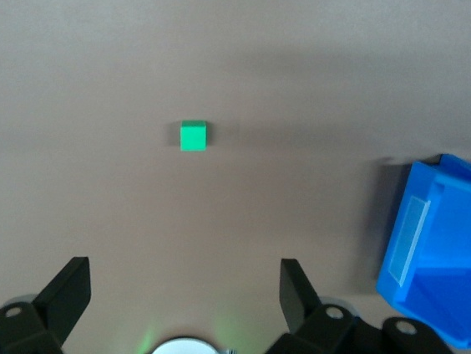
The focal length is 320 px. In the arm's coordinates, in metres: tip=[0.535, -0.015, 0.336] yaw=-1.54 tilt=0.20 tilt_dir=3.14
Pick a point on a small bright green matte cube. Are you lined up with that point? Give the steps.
Small bright green matte cube: at (193, 128)
Going straight down, the gripper lands at: (200, 139)
Offset right in the picture ~ -0.009 m
Offset up in the picture ~ 0.015 m
Picture right, in the arm's axes = (cos(yaw), sin(yaw)) = (cos(-1.54), sin(-1.54)) = (0.031, -1.000)
Picture up, in the arm's axes = (-sin(yaw), cos(yaw)) = (1.000, 0.031)
Move = offset right * picture right + offset up * picture up = -0.009 * (0.031, -1.000) + 0.015 * (1.000, 0.031) = (0.015, 0.009) m
Goal = tip + move = (0.535, -0.015) + (0.015, 0.009) = (0.550, -0.006) m
Length of the move = sqrt(0.015**2 + 0.009**2) = 0.017 m
Lined up (within 0.02 m)? 0.017 < 0.02, so yes
